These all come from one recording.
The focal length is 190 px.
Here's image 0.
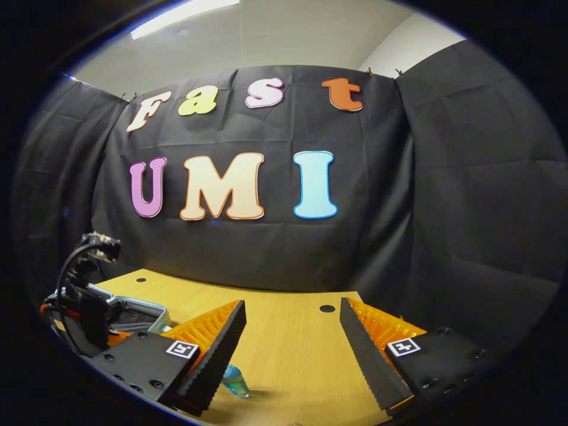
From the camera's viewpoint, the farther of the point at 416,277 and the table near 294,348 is the point at 416,277.
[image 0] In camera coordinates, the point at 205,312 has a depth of 54 centimetres.
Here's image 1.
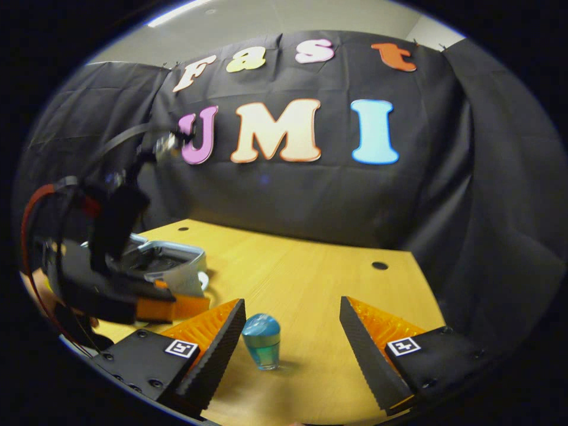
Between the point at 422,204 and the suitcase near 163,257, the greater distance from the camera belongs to the point at 422,204.
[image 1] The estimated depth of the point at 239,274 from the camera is 50 centimetres.
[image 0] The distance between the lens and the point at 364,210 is 74 centimetres.
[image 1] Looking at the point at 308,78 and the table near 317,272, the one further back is the point at 308,78.
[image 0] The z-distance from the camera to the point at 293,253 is 75 centimetres.
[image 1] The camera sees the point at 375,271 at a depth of 52 centimetres.
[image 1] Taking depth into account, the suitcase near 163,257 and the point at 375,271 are 66 centimetres apart.
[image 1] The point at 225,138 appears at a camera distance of 79 centimetres.
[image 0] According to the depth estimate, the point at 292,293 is 74 centimetres from the camera.
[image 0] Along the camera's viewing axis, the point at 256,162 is 78 centimetres out.
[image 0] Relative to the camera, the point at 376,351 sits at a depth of 6 centimetres.
